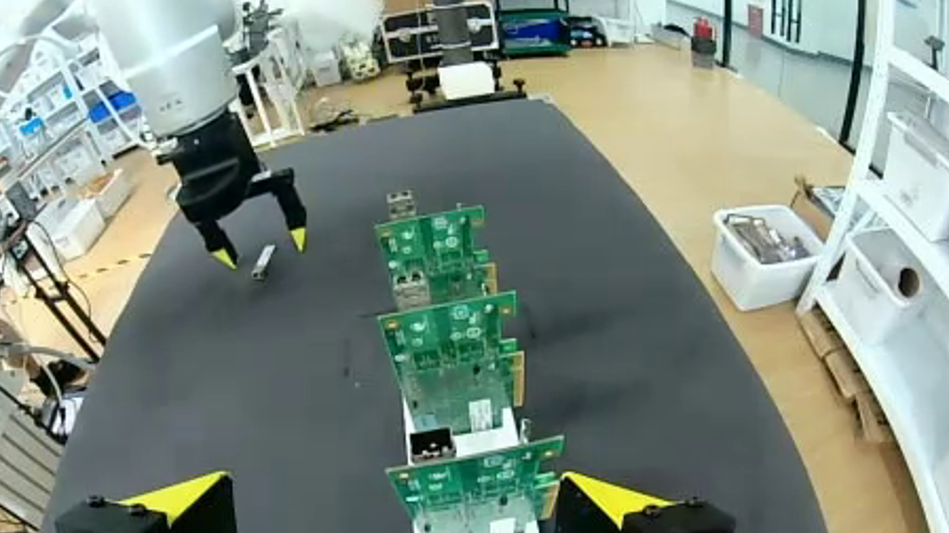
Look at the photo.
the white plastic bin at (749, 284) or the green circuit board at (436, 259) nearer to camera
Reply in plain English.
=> The green circuit board.
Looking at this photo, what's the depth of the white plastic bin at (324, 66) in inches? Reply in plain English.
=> Approximately 120.8 inches.
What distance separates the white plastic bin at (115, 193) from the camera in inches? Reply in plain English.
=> 102.2 inches.
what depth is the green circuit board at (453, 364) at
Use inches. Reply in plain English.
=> The depth is 9.1 inches.
